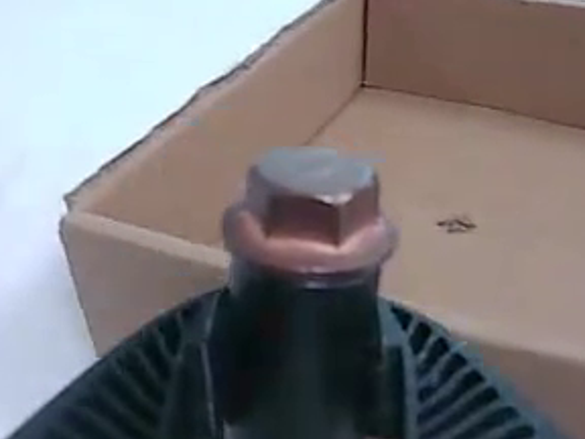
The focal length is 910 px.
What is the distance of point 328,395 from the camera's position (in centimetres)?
11.7

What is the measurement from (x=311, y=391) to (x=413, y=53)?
7.80 inches

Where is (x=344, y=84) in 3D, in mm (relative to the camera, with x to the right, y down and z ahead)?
(17, -43, 290)

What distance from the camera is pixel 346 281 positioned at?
0.110 meters

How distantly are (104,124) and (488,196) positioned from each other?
127 millimetres

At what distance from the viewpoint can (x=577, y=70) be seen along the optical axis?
27.4cm

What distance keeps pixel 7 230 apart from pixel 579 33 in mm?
175

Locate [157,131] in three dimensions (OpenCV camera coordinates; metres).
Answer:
(-0.032, -0.021, 0.217)

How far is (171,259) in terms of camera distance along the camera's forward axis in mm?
178

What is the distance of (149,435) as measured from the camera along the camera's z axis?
0.324ft

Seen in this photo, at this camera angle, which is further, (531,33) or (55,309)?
(531,33)

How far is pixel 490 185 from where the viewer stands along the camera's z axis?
26.4 centimetres

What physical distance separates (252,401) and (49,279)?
0.443 ft

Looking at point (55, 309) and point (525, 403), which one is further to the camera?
point (55, 309)

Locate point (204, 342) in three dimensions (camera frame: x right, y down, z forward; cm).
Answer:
(-1.1, 1.5, 11.6)

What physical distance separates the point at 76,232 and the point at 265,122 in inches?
3.06

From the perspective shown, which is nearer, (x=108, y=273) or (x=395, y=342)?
(x=395, y=342)

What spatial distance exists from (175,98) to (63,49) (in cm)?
6.1

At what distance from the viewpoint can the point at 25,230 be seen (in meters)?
0.258

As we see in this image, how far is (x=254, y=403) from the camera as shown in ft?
0.391

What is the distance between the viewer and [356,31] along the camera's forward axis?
0.288 metres

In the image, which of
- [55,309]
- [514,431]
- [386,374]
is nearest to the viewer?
[514,431]

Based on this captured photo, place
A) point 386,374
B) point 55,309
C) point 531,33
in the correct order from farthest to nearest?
point 531,33
point 55,309
point 386,374
